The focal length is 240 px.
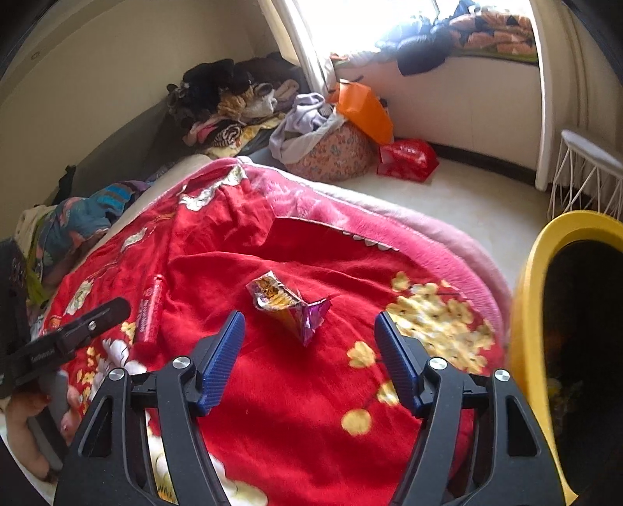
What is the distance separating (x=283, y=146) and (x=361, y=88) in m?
0.587

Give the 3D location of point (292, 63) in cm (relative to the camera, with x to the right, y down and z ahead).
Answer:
(-12.8, -142.7, 134.3)

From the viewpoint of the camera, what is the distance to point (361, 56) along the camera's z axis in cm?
111.2

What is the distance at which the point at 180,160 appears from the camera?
1.550 m

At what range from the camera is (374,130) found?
122.3 centimetres

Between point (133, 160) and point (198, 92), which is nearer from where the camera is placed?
point (198, 92)

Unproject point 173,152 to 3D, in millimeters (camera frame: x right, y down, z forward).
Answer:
(-1163, -882, 1659)

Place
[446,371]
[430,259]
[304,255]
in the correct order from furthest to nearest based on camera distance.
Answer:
[304,255], [430,259], [446,371]

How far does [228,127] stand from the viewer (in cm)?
140.3

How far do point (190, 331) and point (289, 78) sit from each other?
185.6 centimetres

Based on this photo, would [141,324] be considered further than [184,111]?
No

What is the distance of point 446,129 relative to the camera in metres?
1.071

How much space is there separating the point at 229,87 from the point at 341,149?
89.4cm

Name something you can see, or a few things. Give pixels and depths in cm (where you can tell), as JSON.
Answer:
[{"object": "yellow-rimmed bin", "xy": [525, 311]}, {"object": "crumpled wrapper", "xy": [289, 305], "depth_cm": 15.9}]

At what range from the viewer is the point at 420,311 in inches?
5.91

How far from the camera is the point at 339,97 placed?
43.88 inches

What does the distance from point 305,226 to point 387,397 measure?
17.6 centimetres

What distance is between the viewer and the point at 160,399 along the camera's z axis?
0.053m
